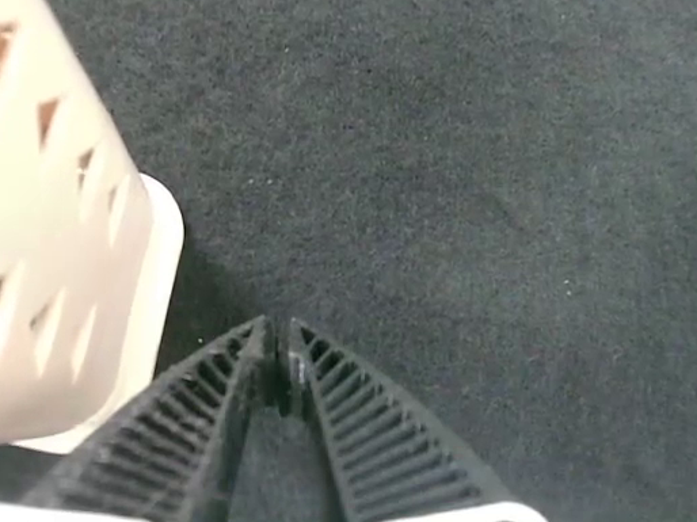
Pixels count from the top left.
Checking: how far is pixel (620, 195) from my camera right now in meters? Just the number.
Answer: 0.180
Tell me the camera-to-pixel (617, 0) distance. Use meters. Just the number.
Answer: 0.198
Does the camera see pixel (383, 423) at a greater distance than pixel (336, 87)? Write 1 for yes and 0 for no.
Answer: 0
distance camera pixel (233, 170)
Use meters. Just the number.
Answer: 0.170
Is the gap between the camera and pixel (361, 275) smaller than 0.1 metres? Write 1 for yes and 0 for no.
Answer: 0
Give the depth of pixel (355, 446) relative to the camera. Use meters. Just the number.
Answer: 0.095
